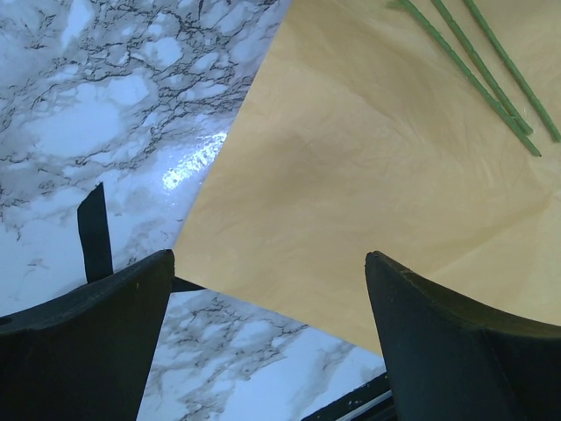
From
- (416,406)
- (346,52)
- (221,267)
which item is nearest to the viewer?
(416,406)

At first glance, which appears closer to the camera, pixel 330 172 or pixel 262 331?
pixel 330 172

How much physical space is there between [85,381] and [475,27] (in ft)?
1.121

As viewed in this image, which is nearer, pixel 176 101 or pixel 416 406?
pixel 416 406

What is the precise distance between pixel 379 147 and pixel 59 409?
0.871ft

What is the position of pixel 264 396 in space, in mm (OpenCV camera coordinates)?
(-19, 184, 345)

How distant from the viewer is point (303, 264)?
0.305 meters

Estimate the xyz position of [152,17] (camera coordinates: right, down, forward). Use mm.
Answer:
(-104, -157, 270)

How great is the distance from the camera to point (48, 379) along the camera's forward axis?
7.1cm

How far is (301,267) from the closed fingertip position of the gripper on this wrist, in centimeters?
16.1

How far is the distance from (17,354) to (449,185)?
0.312 m

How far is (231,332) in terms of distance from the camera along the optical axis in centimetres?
32.9

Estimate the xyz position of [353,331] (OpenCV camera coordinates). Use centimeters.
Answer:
(6.8, 11.2, 32.9)

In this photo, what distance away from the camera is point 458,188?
302 mm

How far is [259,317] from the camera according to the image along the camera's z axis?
1.072 ft

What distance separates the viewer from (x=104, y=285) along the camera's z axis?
102 mm

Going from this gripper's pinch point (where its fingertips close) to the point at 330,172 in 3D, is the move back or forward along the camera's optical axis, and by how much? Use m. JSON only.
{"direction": "forward", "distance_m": 0.134}

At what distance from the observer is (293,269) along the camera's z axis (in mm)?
305

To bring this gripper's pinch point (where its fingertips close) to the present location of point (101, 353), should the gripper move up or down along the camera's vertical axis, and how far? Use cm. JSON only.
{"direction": "down", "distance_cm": 1.8}

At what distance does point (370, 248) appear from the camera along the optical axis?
30.9 cm

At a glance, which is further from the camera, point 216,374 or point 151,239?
point 216,374

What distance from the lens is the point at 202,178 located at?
29.8 cm

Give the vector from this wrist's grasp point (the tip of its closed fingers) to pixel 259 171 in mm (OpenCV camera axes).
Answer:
(-13, -53, 127)

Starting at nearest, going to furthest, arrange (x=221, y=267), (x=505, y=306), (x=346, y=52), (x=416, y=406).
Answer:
(x=416, y=406) → (x=346, y=52) → (x=221, y=267) → (x=505, y=306)

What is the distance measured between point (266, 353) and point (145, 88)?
0.265m

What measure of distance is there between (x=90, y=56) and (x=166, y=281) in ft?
0.757
